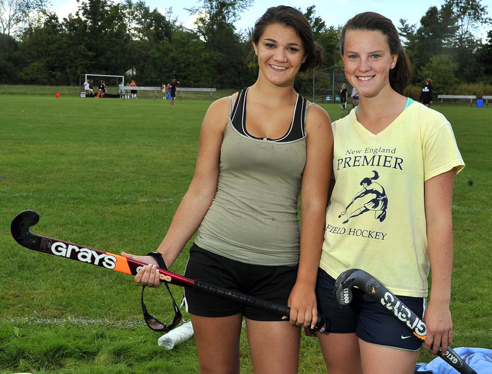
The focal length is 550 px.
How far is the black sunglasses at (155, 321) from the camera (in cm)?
262.5
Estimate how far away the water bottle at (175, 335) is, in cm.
386.3
